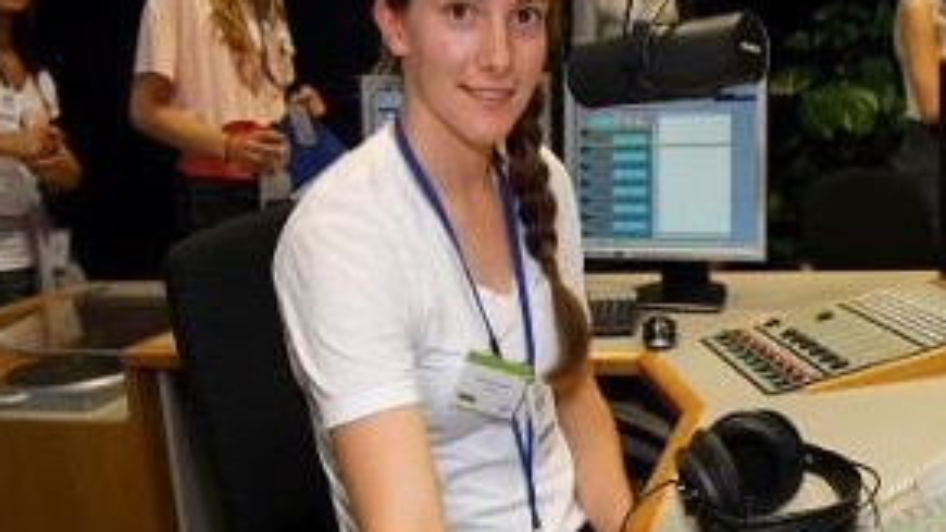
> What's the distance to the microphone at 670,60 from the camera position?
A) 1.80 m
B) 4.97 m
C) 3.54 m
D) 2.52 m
A
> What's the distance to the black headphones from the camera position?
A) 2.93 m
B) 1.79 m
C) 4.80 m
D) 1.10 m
B
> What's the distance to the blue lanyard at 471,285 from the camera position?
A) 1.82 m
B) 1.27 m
A
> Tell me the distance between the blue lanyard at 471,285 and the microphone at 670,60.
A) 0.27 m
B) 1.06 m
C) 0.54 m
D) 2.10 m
A
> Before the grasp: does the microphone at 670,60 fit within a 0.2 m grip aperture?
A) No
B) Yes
B
